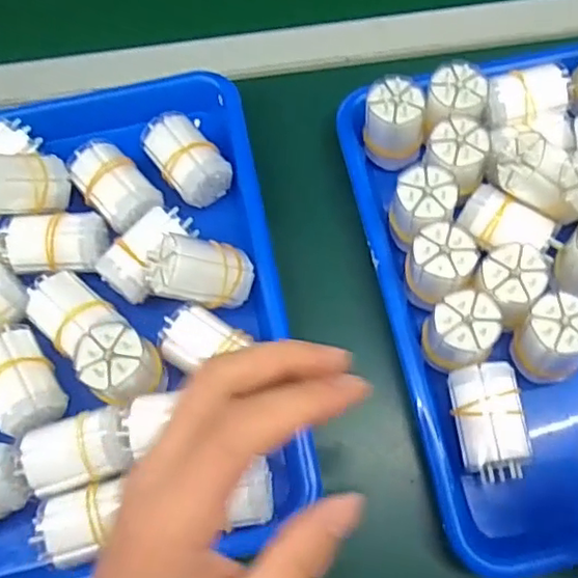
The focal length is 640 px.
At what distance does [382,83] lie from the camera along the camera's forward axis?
41.6cm

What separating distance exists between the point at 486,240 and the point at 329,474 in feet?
0.596

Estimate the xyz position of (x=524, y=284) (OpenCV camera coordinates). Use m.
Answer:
(0.135, -0.002, 0.360)

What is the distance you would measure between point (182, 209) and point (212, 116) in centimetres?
8.8

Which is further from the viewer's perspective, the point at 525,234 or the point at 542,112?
the point at 542,112

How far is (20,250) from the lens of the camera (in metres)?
0.426

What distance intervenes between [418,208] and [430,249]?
0.029 meters

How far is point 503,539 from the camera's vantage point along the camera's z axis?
0.370m

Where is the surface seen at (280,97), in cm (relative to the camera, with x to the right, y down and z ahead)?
(-0.6, -15.2, 50.8)

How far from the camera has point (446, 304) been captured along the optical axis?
1.181 feet

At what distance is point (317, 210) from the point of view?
478 millimetres

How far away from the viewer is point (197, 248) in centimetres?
38.9

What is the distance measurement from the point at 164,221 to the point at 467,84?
217 mm

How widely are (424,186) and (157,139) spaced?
0.189 metres

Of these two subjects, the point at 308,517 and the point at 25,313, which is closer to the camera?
the point at 308,517

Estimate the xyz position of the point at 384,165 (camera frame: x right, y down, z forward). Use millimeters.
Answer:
(71, -92, 472)

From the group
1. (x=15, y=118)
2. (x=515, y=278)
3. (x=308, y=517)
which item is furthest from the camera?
(x=15, y=118)

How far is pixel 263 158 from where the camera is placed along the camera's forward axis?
50.3 centimetres

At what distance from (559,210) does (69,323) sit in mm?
312

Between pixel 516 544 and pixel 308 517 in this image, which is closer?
pixel 308 517

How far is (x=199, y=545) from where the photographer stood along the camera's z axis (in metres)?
0.215

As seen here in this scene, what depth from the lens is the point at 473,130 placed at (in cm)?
39.8

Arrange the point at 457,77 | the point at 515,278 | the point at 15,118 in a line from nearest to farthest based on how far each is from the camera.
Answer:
the point at 515,278 → the point at 457,77 → the point at 15,118
